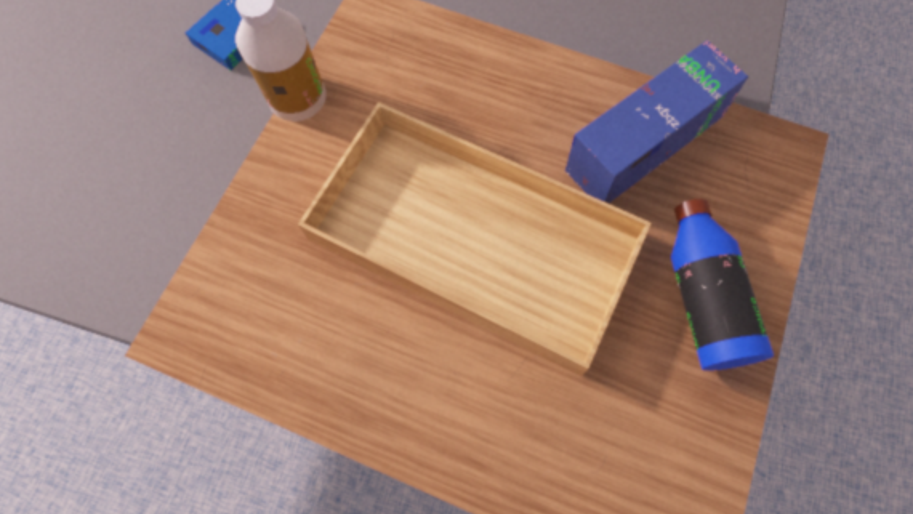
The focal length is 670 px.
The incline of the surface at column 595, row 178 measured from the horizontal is 90°.
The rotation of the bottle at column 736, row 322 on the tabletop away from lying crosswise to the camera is 82°.
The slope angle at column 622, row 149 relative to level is 0°.
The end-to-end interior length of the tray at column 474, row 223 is 10 inches.
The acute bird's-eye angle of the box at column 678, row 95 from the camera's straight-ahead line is 58°.
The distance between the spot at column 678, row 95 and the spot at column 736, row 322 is 8 inches.
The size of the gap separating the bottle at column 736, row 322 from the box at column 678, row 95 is 2 inches.
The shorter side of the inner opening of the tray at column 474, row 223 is 5 inches.
